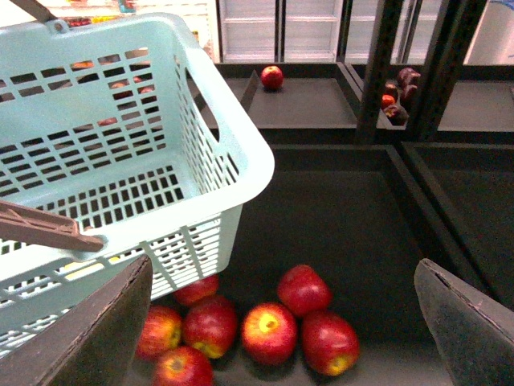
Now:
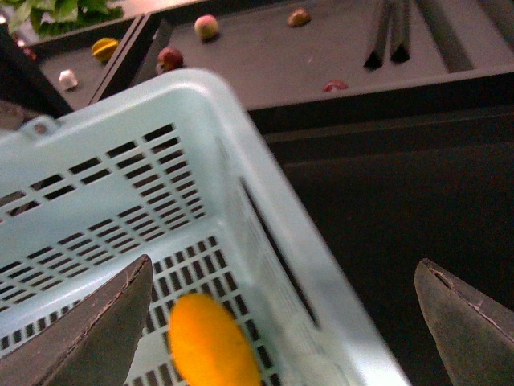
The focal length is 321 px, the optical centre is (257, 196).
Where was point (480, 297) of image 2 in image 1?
on the gripper
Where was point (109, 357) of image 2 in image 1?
on the gripper
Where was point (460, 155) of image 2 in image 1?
[353, 189]
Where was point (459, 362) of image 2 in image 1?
on the gripper
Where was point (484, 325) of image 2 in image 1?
on the gripper
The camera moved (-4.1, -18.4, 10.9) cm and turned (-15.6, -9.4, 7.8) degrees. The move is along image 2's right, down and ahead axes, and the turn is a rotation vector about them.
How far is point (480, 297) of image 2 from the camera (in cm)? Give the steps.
Match in image 1: it moves with the camera, so can't triangulate
Depth ~ 8.0 cm
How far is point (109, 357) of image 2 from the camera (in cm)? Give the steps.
Match in image 1: it moves with the camera, so can't triangulate
Depth ~ 7.5 cm
